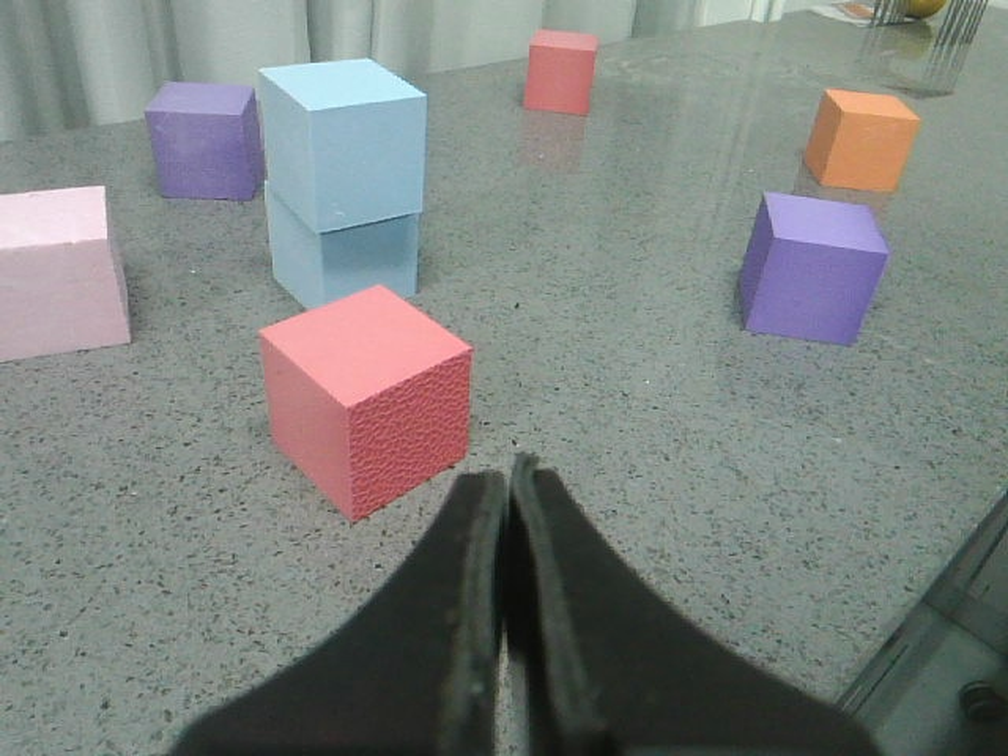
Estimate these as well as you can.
A grasp on the orange cube at (862, 133) requires a jaw opening of about 3 inches.
The direct distance between the orange cube at (862, 133) and the purple cube at (816, 255) works out to 10 inches.
Comparing the orange cube at (862, 133) with the purple cube at (816, 255), the object at greater depth is the orange cube.
